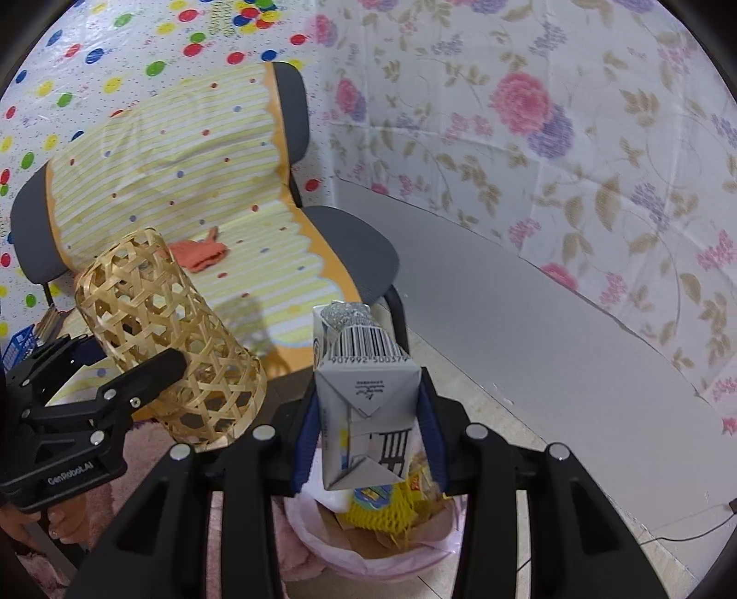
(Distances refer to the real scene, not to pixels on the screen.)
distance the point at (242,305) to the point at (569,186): 48.2 cm
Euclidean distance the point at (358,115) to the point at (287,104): 23.8 cm
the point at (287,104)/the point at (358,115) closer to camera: the point at (287,104)
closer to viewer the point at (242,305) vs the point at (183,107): the point at (242,305)
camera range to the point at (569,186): 31.4 cm
